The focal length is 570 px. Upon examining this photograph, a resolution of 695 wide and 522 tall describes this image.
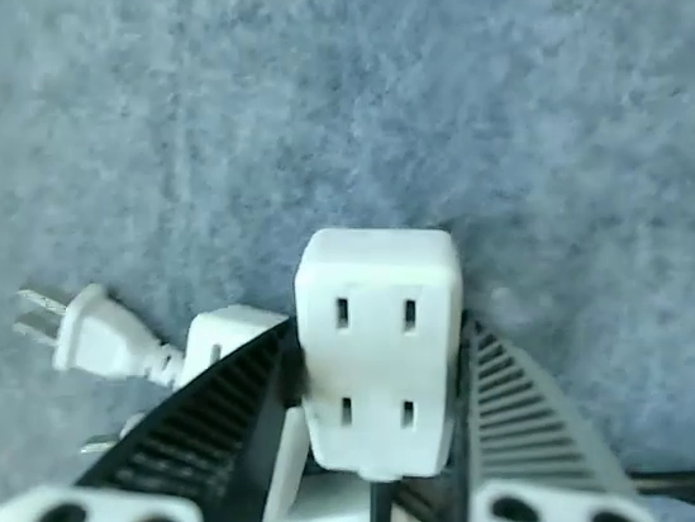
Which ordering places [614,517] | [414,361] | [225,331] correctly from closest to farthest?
[614,517]
[414,361]
[225,331]

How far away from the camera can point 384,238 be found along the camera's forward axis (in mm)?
114

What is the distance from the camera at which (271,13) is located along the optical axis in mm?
121

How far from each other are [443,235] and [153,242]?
0.252 ft

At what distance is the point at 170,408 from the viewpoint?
95mm

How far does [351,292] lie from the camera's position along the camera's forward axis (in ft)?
0.35

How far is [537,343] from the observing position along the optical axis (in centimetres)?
14.1

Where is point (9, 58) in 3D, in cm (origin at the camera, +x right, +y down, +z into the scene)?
(-8.2, -4.9, 13.5)

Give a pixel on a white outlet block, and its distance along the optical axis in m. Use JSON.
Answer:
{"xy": [375, 360], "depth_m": 0.113}

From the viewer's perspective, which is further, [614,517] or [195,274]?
[195,274]

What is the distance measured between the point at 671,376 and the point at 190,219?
0.12 m

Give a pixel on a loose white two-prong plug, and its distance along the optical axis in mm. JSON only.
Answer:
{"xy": [95, 335], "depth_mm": 148}

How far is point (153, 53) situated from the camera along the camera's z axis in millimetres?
129

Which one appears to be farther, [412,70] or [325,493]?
[325,493]

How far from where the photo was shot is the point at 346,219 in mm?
136

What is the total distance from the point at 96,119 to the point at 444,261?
9.2 cm

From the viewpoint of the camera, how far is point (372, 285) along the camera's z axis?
0.11 m

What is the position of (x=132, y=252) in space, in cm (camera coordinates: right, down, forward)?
(-5.7, -0.2, 15.0)

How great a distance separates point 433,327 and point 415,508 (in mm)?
65
